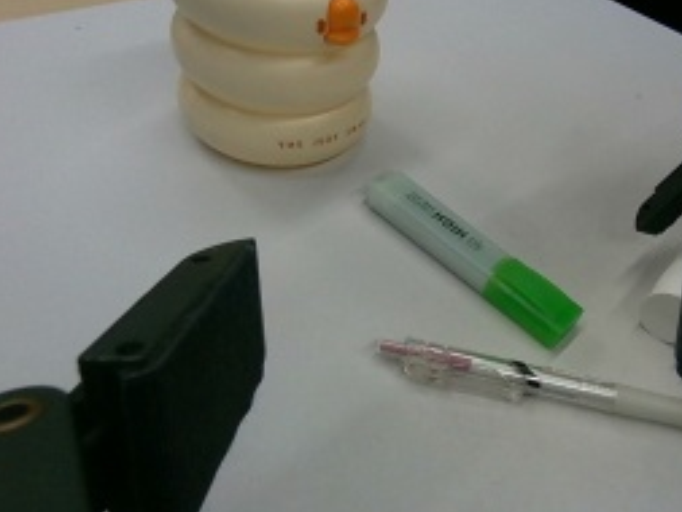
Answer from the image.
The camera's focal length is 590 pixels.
Q1. Give me the range from the camera to the spot at pixel (273, 198).
Options: 5.1 inches | 11.7 inches | 7.7 inches
A1. 11.7 inches

Q2. how far away is the spot at pixel (629, 497) from the spot at pixel (308, 284)
Options: 8.7 inches | 6.0 inches
A2. 6.0 inches

Q3. Which would the camera see as farther away: the spot at pixel (659, 68) or the spot at pixel (648, 284)?
Options: the spot at pixel (659, 68) | the spot at pixel (648, 284)
A3. the spot at pixel (659, 68)

Q4. Taking depth into account, what's the distance between the spot at pixel (214, 25) and the spot at pixel (648, 284)?
Options: 9.4 inches | 18.9 inches | 4.7 inches
A4. 9.4 inches

Q5. depth of the spot at pixel (629, 497)
Options: 8.0 inches | 4.8 inches
A5. 8.0 inches

